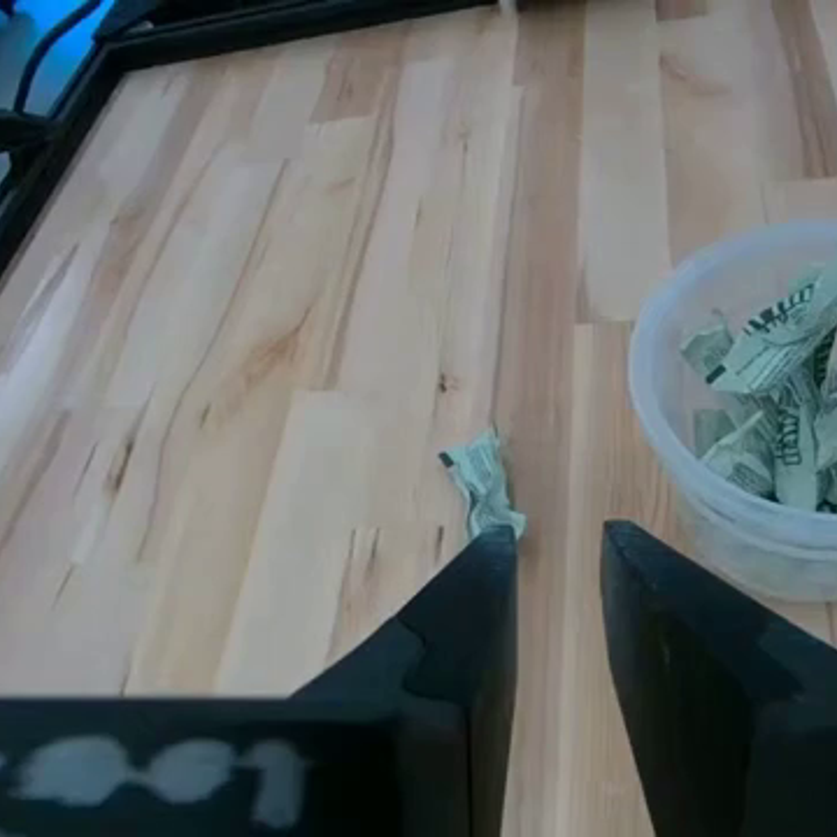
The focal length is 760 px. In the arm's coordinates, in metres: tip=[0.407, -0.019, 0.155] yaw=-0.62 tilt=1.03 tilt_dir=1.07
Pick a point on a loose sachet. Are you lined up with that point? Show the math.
Loose sachet: at (484, 480)
Where the gripper would land if lowered vertically: (632, 802)
Offset right in the image ~ -0.044 m
Offset up in the image ~ 0.115 m
Image right, in the arm's axes = (cos(yaw), sin(yaw)) = (cos(-0.62), sin(-0.62)) = (0.814, -0.581)
Image up, in the arm's axes = (-sin(yaw), cos(yaw)) = (0.581, 0.814)
Move = offset right * image right + offset up * image up = -0.044 * (0.814, -0.581) + 0.115 * (0.581, 0.814) = (0.031, 0.119) m
Target = tip + move = (0.407, -0.019) + (0.031, 0.119) = (0.438, 0.100) m
Length of the move = sqrt(0.031**2 + 0.119**2) = 0.123 m
Lined up (within 0.02 m)? 0.123 >= 0.02, so no
